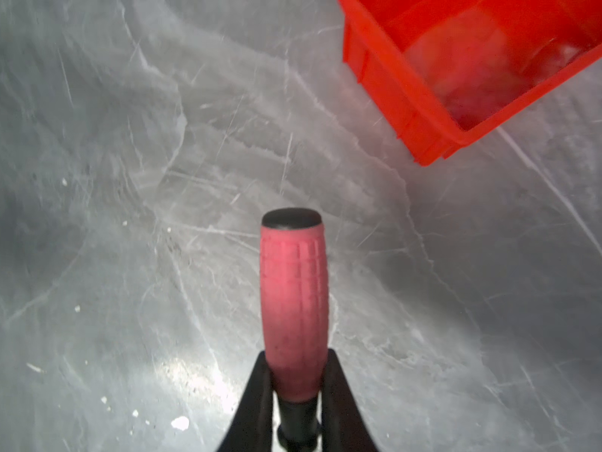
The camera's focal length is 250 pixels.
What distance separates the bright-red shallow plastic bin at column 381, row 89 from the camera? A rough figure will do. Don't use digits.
Twenty centimetres.
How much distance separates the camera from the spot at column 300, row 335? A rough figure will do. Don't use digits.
Seven centimetres.
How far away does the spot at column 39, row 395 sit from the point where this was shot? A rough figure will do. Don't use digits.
Nineteen centimetres.
